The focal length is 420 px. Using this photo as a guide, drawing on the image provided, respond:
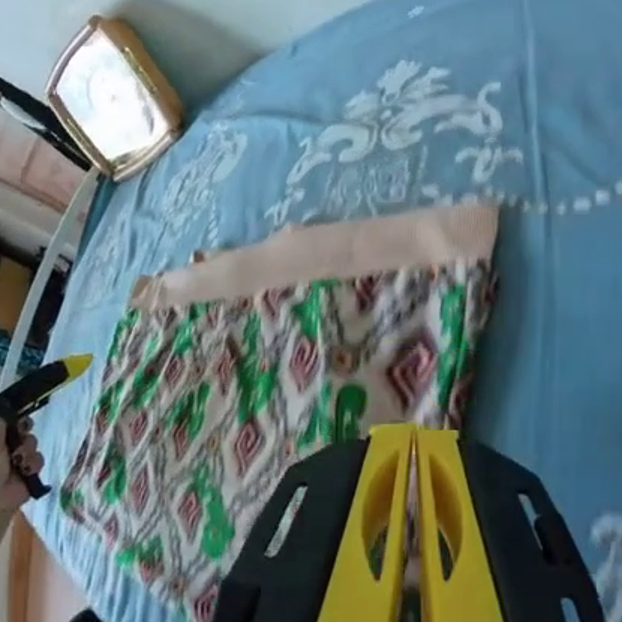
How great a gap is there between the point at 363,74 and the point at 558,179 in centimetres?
37.4

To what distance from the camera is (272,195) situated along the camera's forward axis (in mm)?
552

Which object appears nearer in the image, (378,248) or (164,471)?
(378,248)

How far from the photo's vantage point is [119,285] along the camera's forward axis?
0.851 metres

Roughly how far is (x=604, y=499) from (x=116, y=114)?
4.270 feet

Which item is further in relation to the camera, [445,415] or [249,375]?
[249,375]

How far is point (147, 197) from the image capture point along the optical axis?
0.973 m

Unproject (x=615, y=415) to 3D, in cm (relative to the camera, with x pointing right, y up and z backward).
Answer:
(16.1, -4.8, -17.9)

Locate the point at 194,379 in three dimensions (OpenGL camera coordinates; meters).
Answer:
(-0.134, -0.072, -0.473)

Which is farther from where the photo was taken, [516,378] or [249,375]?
[249,375]

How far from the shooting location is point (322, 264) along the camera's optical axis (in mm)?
396

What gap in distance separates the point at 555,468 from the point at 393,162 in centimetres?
33.2

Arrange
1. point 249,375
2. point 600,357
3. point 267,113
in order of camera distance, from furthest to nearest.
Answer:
point 267,113 > point 249,375 > point 600,357

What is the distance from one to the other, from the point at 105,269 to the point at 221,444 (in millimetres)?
749

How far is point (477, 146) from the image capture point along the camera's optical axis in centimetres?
35.4

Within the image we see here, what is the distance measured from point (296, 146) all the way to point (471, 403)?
1.477ft

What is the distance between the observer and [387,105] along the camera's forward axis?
477mm

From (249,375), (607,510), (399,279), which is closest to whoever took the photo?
(607,510)

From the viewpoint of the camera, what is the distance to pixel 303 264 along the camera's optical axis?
0.417 metres

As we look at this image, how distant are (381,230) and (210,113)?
29.22 inches

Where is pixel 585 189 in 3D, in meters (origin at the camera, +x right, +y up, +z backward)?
(0.187, 0.100, -0.261)

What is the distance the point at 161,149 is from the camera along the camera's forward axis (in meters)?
1.057

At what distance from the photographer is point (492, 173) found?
32.6 cm
